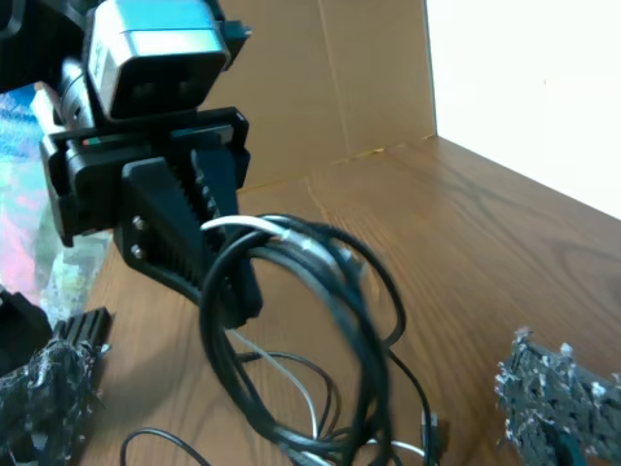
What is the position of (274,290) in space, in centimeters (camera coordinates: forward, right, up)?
(61.7, -5.3, -8.5)

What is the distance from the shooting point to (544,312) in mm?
474

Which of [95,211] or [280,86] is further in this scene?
[280,86]

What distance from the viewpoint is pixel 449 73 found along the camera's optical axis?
0.898 meters

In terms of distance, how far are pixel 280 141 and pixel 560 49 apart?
546 millimetres

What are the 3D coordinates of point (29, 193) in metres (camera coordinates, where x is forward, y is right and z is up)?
(0.883, -0.622, 0.087)

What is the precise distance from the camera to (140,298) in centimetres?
67.4

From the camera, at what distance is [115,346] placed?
57.8 cm

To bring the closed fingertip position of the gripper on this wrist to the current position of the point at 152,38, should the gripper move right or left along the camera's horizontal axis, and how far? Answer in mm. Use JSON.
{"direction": "left", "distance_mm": 47}

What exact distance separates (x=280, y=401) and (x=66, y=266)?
0.776 metres

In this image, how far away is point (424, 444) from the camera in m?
0.365

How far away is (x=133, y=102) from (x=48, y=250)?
960mm

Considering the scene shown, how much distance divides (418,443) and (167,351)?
33.5 cm

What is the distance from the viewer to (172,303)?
0.642 metres

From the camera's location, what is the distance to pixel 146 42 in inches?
5.40

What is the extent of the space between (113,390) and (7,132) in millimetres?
639

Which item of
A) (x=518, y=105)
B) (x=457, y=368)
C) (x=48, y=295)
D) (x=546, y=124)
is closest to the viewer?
(x=457, y=368)

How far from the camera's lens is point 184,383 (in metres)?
0.491

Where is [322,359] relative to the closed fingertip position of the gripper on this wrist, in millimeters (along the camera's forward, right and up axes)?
(387, 20, -110)

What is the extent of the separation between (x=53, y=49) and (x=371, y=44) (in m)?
0.784

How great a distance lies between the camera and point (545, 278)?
0.520 metres

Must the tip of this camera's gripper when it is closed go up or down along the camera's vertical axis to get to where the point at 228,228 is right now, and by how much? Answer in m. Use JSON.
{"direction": "up", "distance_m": 0.036}

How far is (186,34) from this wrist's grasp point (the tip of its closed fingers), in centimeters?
12.2

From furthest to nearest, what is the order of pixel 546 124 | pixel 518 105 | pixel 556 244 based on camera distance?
pixel 518 105
pixel 546 124
pixel 556 244

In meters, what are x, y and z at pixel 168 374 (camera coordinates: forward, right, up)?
(0.509, -0.176, -0.175)

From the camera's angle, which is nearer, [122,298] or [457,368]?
[457,368]

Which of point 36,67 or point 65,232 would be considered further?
point 36,67
